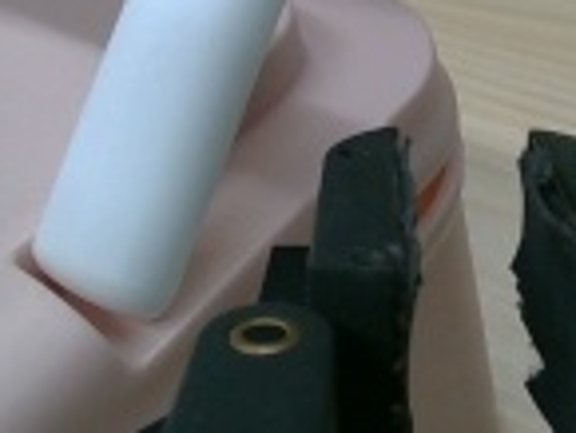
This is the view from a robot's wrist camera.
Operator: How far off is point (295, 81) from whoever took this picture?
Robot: 6.0 inches
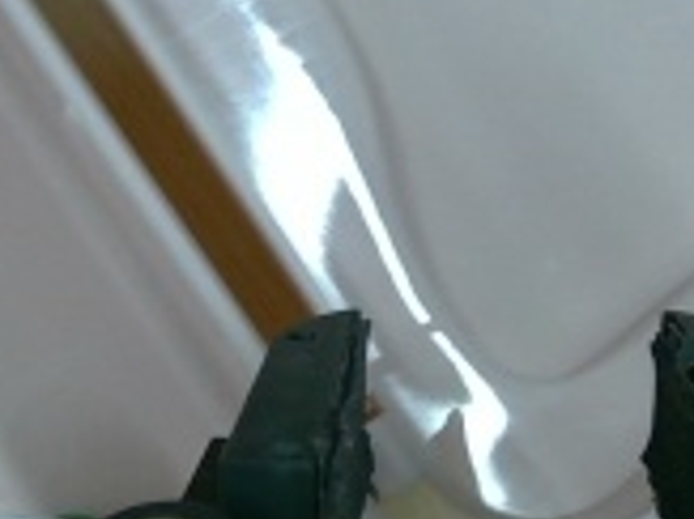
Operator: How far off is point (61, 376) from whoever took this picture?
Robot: 9.3 inches
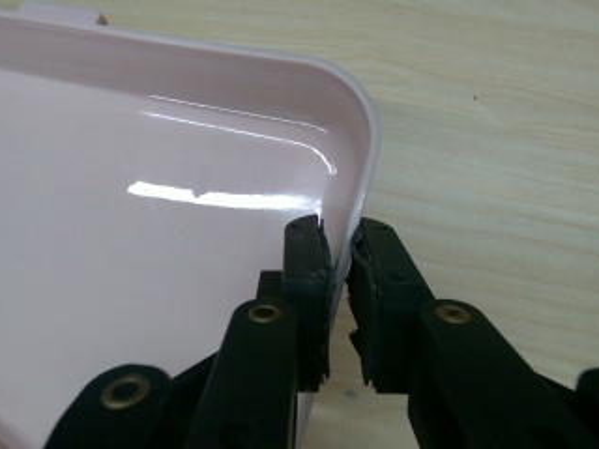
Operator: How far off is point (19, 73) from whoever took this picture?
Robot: 8.0 inches
